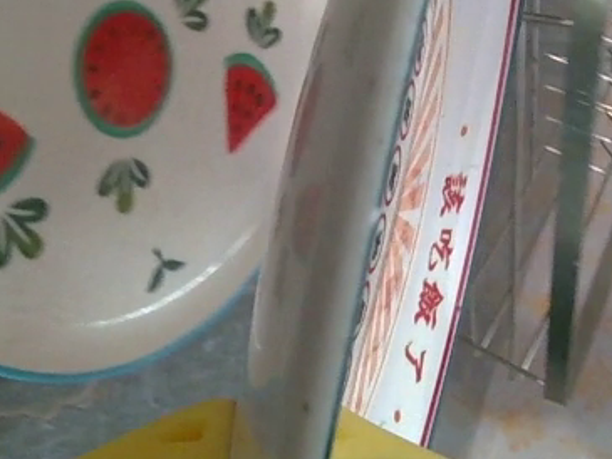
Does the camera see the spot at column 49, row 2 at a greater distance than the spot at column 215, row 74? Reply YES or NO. NO
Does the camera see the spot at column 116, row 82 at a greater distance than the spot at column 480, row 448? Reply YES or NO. NO
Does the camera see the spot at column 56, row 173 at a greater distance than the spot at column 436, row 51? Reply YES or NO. YES
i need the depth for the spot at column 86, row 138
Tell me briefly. Along the camera's viewing axis, the spot at column 86, row 138 is 18.3 cm out.
